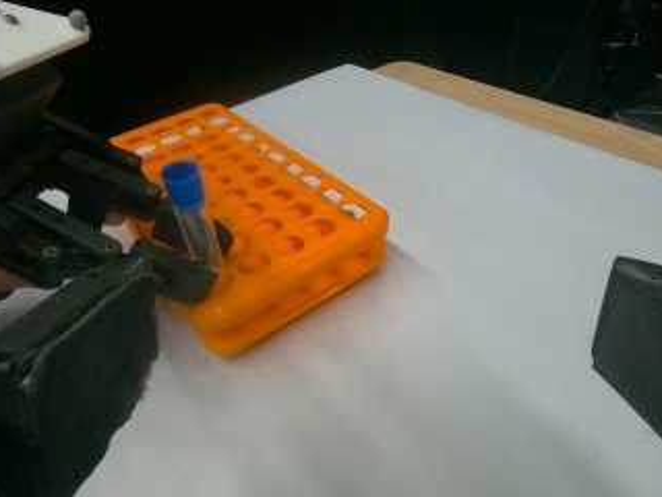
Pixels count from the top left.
Less than 34 centimetres between the lens and pixel column 259, row 361? Write 1 for yes and 0 for no.
1
How much distance separates the camera from pixel column 528, row 185? Roughly is fine.
About 35 centimetres
How far back from the lens is pixel column 94, row 181? Roughly is fine.
About 22 centimetres
Could you figure out which of pixel column 251, row 411 and pixel column 621, row 135 is farther away?
Pixel column 621, row 135
Depth reading at pixel column 149, row 214? Roughly is fine.
About 23 centimetres
Estimate the distance between the camera and pixel column 183, row 38. Roughly is fine.
About 98 centimetres
